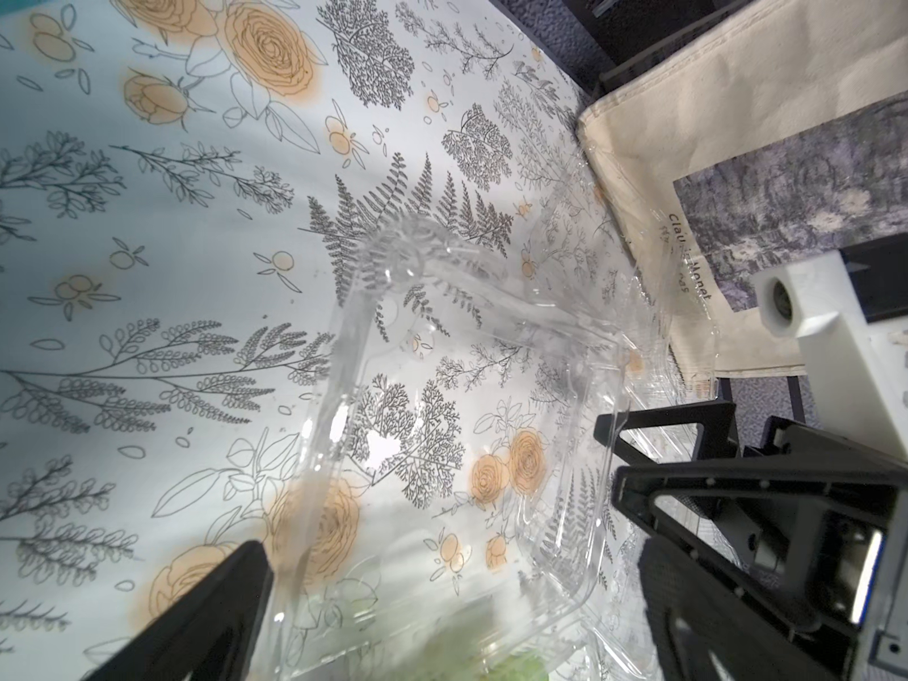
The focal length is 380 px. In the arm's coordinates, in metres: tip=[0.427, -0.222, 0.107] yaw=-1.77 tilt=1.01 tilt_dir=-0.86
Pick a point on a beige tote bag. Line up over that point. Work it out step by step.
Beige tote bag: at (755, 118)
Going straight down, the gripper lands at: (303, 514)
Offset right in the picture ≈ 0.282 m
Offset up in the picture ≈ 0.262 m
Picture right, in the arm's axes = (cos(yaw), sin(yaw)) = (cos(-1.77), sin(-1.77)) = (-0.198, -0.980)
Picture up, in the arm's axes = (-sin(yaw), cos(yaw)) = (0.980, -0.198)
Move = offset right × picture right + offset up × picture up = 0.282 × (-0.198, -0.980) + 0.262 × (0.980, -0.198) = (0.201, -0.328) m
Target = tip + move = (0.427, -0.222) + (0.201, -0.328) = (0.628, -0.550) m
Distance to move = √(0.201² + (-0.328)²) = 0.385 m
Lined up before moving (within 0.02 m)? 0.385 ≥ 0.02, so no
